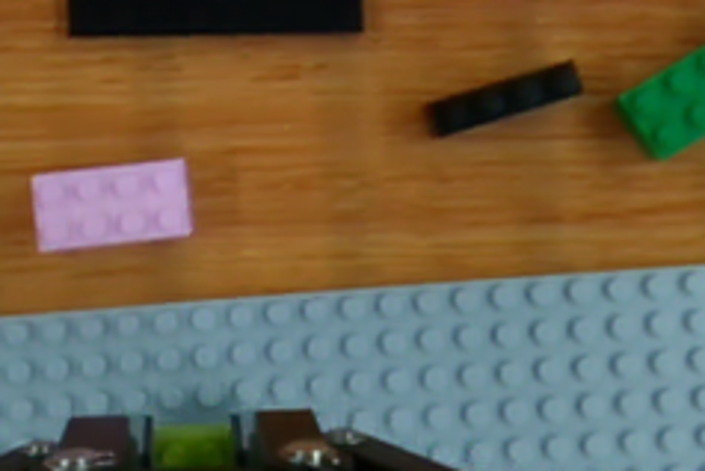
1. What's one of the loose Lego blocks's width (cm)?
1.6
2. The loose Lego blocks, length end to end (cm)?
3.3
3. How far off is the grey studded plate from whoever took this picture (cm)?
28.4
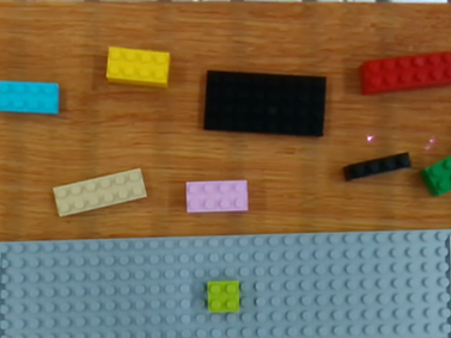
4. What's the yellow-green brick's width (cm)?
1.6
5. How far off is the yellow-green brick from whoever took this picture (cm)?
27.8
